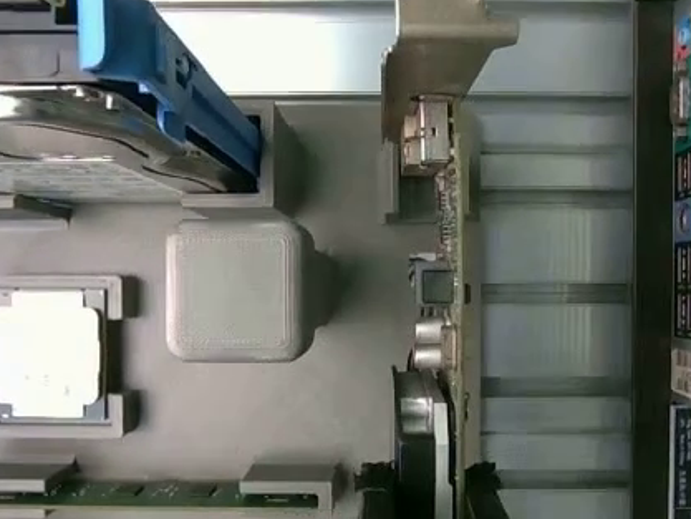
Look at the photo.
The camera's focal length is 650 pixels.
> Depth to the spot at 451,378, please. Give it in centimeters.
15.0 cm
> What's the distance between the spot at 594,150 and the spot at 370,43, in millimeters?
105 mm
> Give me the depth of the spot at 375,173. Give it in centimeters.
27.6 cm
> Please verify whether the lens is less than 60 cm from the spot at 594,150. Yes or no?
Yes
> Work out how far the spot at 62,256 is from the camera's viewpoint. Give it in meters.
0.285 m
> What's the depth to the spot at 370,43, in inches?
11.1 in
